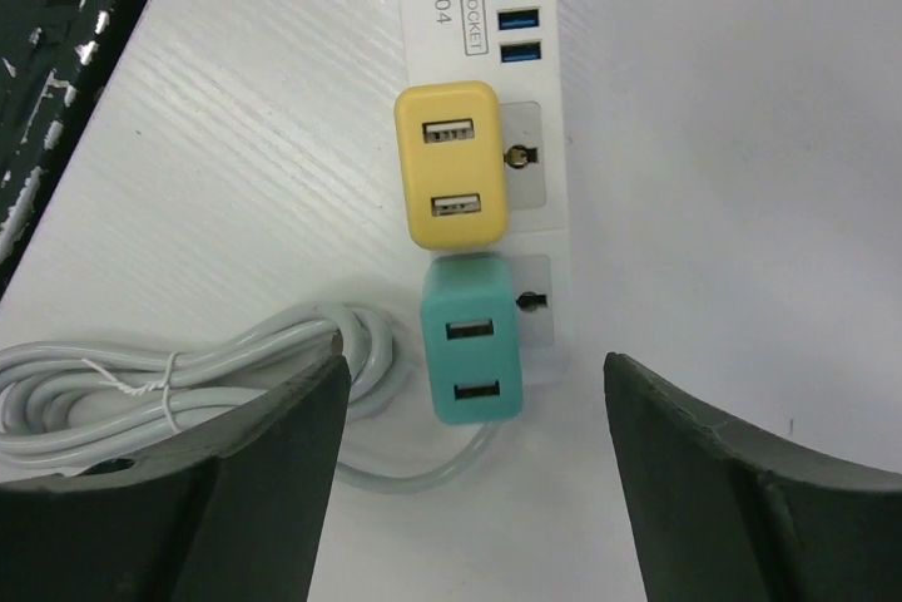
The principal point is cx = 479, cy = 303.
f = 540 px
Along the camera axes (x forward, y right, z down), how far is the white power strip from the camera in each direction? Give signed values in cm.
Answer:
(16.6, -0.3, -8.0)
